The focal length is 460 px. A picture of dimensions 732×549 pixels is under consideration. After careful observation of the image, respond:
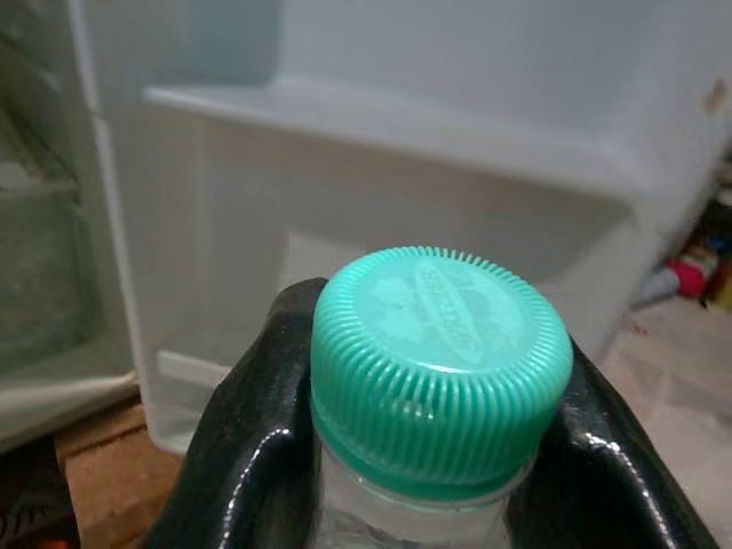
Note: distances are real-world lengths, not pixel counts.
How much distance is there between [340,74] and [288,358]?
0.901ft

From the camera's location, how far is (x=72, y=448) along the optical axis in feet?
1.685

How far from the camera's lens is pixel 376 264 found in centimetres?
6.9

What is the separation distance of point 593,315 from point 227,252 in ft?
0.951

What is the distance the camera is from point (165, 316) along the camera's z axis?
0.368 m

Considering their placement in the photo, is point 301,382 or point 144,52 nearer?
point 301,382

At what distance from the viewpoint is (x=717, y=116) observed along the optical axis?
22.2 cm

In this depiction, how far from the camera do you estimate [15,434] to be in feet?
1.551

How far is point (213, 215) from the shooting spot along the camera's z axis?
1.179 ft

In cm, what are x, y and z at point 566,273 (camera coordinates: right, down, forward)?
(14.5, 0.2, 33.3)

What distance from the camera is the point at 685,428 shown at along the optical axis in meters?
0.965

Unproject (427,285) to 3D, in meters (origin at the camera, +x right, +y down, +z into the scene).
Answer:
(0.009, 0.002, 0.067)

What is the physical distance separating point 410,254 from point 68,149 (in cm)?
49.7

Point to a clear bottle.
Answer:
[426,378]

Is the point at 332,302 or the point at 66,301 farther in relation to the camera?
the point at 66,301

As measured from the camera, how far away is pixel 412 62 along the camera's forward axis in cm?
29.1

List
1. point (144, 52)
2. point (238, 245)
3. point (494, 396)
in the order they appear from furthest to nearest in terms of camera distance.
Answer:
point (238, 245), point (144, 52), point (494, 396)

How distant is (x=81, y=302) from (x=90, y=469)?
0.624 feet
